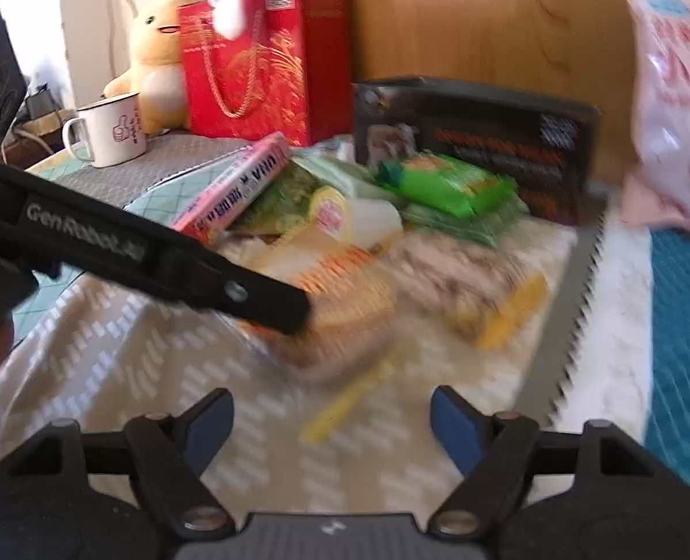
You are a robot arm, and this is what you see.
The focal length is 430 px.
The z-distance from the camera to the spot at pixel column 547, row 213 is 277 mm.
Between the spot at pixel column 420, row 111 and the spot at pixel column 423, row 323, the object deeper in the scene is the spot at pixel column 420, row 111.
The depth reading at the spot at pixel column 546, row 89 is 400 mm.
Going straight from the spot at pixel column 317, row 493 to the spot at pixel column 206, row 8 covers 544 mm.
